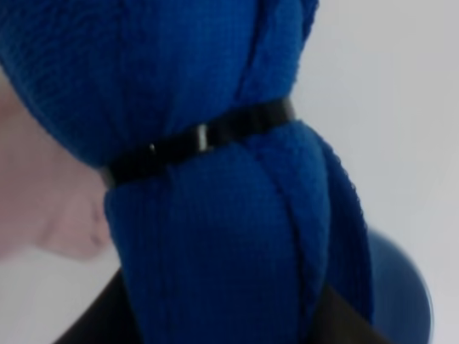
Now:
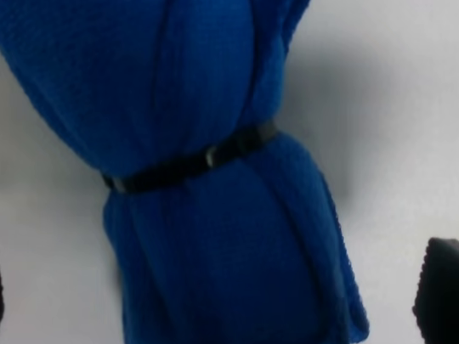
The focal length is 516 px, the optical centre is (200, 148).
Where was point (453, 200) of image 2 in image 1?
out of view
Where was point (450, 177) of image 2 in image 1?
out of view
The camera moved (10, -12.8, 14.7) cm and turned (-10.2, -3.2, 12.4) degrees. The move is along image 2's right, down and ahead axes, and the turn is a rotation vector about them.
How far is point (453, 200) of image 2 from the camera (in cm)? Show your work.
Same point in image 1: out of view, so can't triangulate
Depth ≈ 14.3 cm
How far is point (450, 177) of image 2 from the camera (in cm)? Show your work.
Same point in image 1: out of view, so can't triangulate
Depth ≈ 14.2 cm
